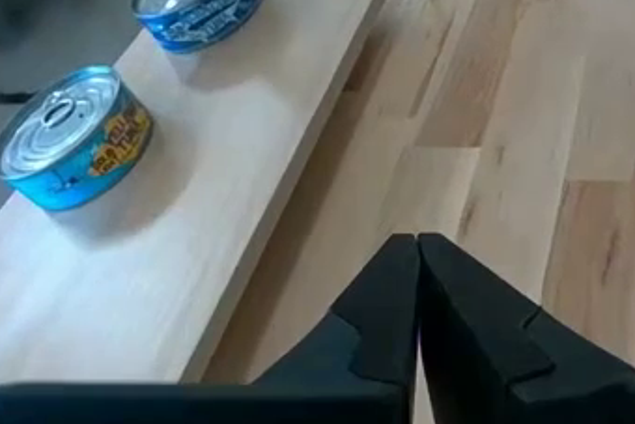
What's the can located at 73,137's width, in centimeters? No need to be exact.

8 cm

Which is closest to the camera between the blue-label tin located at 189,21 and the can located at 73,137?

The can

